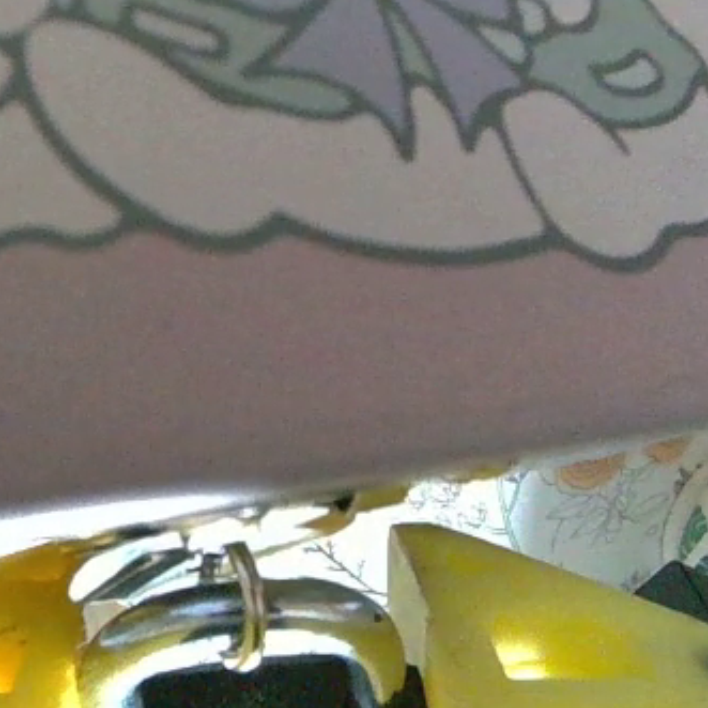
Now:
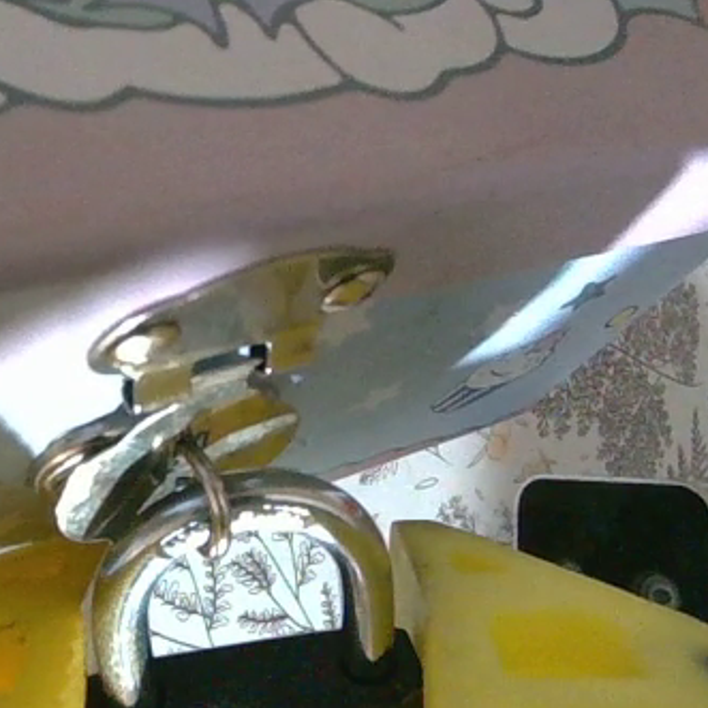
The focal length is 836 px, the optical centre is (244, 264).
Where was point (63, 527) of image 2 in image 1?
moved
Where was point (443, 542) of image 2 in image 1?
on the gripper
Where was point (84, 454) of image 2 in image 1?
moved
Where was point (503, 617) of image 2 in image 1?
on the gripper
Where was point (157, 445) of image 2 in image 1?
moved
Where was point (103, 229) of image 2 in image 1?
moved
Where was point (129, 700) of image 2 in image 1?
moved
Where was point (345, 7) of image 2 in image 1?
moved
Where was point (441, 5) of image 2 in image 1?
moved
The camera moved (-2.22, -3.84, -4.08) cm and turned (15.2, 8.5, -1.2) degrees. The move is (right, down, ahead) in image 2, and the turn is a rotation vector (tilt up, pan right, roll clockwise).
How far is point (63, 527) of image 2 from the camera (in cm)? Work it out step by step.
In image 1: it moved, so can't triangulate
Estimated depth ≈ 7.3 cm
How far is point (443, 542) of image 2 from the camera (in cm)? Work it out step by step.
In image 1: it moves with the camera, so can't triangulate
Estimated depth ≈ 8.4 cm
